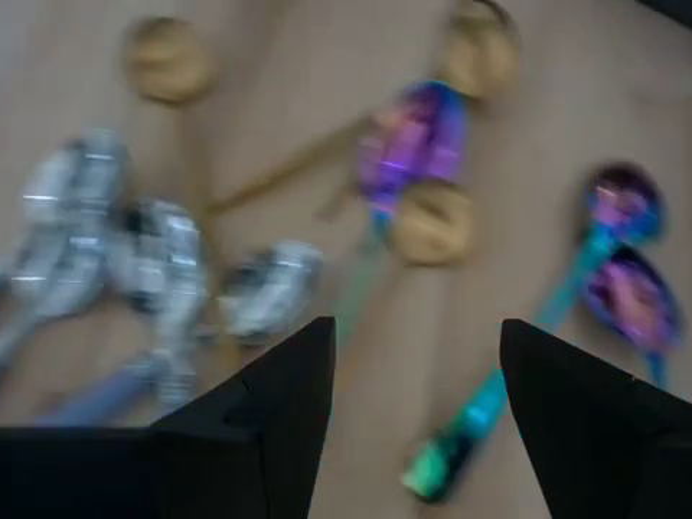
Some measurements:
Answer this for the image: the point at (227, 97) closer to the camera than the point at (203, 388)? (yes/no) No
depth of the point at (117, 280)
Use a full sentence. The photo places the point at (117, 280) at a depth of 196 mm.
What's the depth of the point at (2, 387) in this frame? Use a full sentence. Along the camera's viewing axis, the point at (2, 387) is 186 mm out.
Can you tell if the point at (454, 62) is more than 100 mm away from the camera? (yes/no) Yes
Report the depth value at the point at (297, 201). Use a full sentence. Relative to the camera, the point at (297, 201) sits at a depth of 224 mm.
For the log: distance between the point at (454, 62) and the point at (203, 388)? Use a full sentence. The distance from the point at (454, 62) to the point at (203, 388) is 196 mm.
